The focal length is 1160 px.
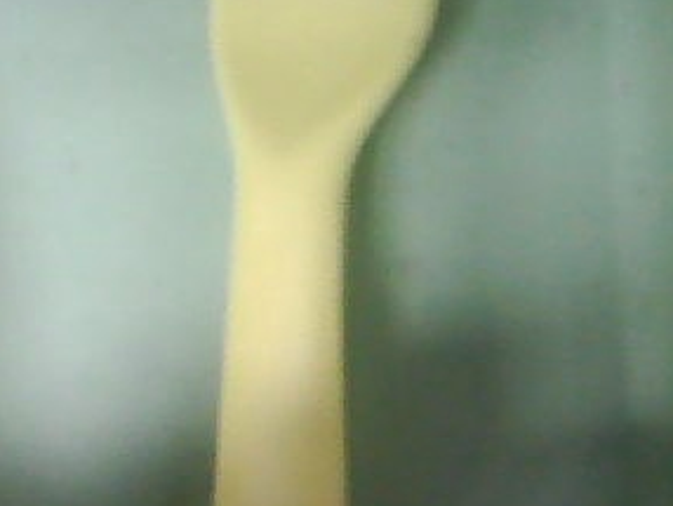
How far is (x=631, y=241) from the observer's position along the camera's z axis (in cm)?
12.9

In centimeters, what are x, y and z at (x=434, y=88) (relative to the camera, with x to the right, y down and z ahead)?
(1.0, -1.8, 12.9)

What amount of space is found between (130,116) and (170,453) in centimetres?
3.8

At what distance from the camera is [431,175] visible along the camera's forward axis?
129 millimetres

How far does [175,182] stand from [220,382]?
2.3 cm

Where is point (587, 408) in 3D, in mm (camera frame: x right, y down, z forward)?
(27, 17, 129)

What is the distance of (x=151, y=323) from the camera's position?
12.8cm

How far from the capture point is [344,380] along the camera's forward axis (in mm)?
121

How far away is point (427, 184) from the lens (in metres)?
0.129

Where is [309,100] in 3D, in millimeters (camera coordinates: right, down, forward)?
(-3, -16, 122)

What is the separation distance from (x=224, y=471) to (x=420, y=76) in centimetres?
4.8

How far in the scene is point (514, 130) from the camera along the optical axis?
12.9 cm

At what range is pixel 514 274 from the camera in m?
0.129

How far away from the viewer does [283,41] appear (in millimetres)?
122

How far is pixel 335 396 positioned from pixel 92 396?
29 millimetres

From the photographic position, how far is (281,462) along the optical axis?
116mm

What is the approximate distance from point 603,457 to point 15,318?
0.220 ft

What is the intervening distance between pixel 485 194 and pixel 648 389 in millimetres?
28
